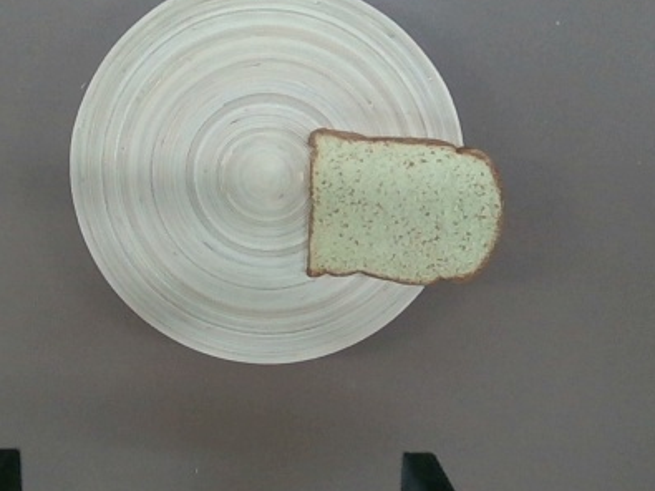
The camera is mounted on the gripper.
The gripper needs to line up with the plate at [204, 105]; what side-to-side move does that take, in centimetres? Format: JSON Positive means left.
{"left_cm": 2.9}
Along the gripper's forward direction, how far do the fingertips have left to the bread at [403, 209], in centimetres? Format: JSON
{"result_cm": 31.9}
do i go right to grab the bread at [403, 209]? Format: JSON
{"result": true}
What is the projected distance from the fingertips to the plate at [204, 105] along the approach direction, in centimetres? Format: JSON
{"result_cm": 34.4}
